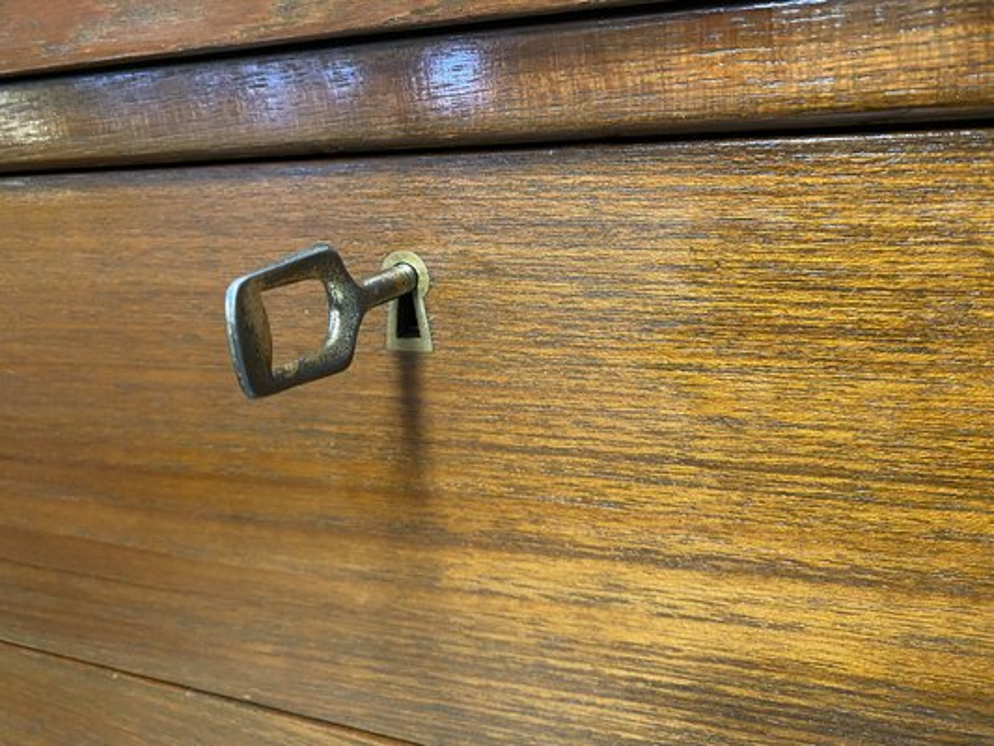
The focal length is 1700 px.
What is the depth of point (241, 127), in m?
0.356
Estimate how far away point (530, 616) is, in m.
0.358
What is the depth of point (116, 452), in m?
0.405
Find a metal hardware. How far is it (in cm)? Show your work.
Position in the image: (338, 317)
Edges: (232, 357), (422, 265)
Span in the image = √((422 − 232)² + (357 − 265)²) = 211 px
Actual span ≈ 4.0 cm
Distance = focal length × actual span / span in the image = 1700 × 4.0 / 211 = 32.2 cm
